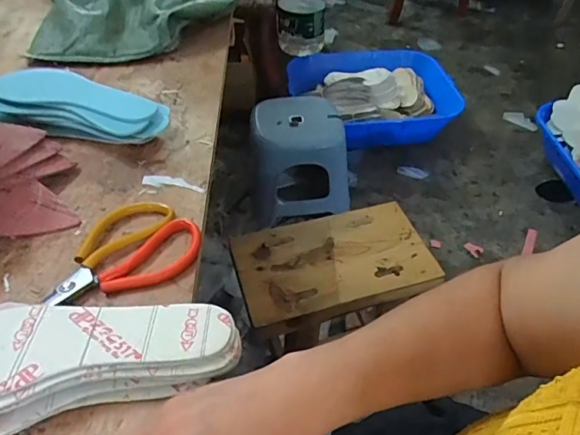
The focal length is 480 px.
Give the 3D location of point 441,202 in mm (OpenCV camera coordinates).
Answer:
(506, -48, 1579)

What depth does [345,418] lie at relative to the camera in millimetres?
302

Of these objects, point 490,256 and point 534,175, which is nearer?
point 490,256

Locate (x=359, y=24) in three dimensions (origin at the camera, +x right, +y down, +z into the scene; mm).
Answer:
(360, -987, 2462)

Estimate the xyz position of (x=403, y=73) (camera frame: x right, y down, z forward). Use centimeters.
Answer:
(42.7, -54.0, 179.0)

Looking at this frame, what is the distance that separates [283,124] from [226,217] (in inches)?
13.43

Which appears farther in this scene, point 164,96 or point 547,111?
point 547,111

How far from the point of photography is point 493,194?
1593 millimetres

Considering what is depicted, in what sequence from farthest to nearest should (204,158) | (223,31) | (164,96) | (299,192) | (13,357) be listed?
(299,192)
(223,31)
(164,96)
(204,158)
(13,357)

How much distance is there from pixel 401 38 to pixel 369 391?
254.0cm

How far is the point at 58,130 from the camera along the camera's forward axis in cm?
60.0

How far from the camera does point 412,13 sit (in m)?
2.546

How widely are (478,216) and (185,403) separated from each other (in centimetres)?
138.6

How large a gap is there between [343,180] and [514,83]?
42.36 inches

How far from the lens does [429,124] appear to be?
1.613 metres

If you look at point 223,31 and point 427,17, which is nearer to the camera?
point 223,31

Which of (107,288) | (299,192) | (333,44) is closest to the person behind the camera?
(107,288)

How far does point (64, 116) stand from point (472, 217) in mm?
1244

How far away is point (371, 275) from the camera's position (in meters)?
0.781

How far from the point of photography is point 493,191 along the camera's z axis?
5.258ft

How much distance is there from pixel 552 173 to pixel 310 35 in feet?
4.134

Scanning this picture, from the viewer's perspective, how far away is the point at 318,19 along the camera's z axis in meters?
2.247

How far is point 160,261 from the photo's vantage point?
1.514 feet
